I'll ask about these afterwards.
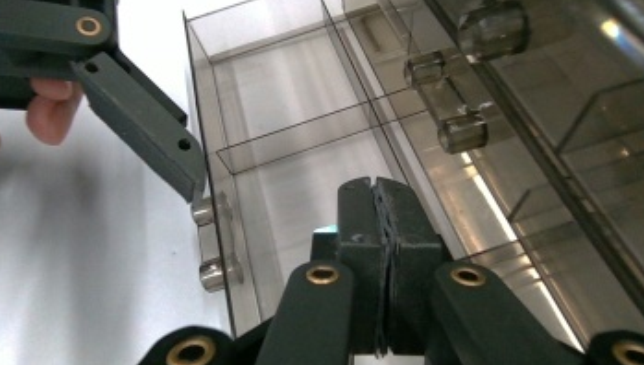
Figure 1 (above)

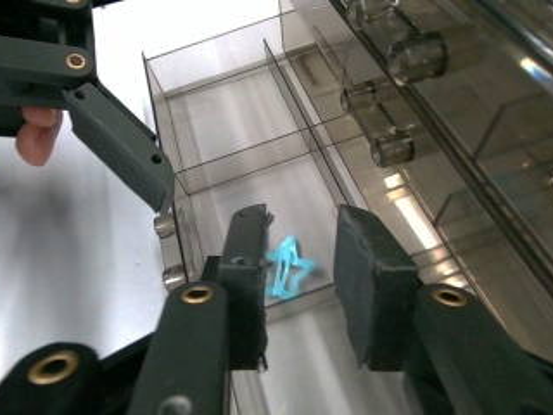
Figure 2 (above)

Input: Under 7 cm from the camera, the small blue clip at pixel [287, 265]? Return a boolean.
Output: False
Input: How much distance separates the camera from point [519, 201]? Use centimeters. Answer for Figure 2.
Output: Approximately 8 cm.
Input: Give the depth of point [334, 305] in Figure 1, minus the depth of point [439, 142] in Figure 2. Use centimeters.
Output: -4 cm.
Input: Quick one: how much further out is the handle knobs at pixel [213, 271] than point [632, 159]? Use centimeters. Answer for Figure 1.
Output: Approximately 7 cm.
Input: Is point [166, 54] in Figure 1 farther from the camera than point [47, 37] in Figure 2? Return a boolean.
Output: True
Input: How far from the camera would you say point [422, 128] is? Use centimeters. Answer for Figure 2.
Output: Approximately 11 cm.
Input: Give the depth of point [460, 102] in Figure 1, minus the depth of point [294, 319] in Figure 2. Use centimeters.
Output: -3 cm.
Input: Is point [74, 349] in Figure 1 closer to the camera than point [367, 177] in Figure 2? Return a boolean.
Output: True
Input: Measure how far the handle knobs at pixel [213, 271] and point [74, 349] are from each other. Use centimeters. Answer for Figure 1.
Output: Approximately 6 cm.
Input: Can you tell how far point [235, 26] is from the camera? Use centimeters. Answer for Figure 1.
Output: Approximately 20 cm.
